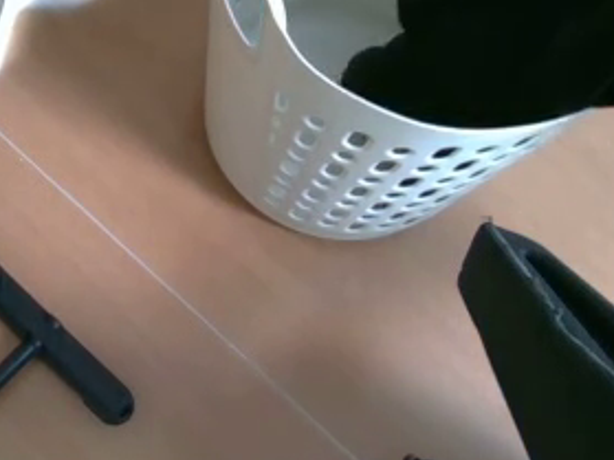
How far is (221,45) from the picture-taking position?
0.64 m

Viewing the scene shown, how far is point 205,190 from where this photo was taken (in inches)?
33.65

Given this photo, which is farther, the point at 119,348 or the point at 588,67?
the point at 119,348

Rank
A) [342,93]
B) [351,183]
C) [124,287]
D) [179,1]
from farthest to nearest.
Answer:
[179,1] → [124,287] → [351,183] → [342,93]

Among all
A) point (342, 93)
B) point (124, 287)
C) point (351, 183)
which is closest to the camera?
point (342, 93)

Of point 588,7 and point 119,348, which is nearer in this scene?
point 588,7

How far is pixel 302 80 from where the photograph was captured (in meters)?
0.54

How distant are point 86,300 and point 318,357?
26.5 cm

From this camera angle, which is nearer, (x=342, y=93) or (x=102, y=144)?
(x=342, y=93)

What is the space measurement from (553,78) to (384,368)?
14.23 inches

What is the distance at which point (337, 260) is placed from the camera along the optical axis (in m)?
0.87

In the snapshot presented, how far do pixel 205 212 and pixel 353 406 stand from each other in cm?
27.5

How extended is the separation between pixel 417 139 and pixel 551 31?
0.487 ft

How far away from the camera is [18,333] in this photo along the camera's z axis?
0.72 m

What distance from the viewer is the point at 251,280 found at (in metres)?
0.83

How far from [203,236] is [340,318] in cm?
18.0

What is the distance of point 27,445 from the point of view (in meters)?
0.69

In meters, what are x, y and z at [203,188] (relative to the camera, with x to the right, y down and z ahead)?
(-0.123, -0.050, 0.855)

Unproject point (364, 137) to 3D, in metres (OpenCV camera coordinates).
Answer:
(0.041, -0.071, 0.588)

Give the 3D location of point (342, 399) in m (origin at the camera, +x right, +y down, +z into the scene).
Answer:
(0.037, 0.186, 0.807)

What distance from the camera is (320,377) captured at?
31.83 inches

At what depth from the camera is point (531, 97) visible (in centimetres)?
63.9

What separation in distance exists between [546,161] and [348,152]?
0.46 meters
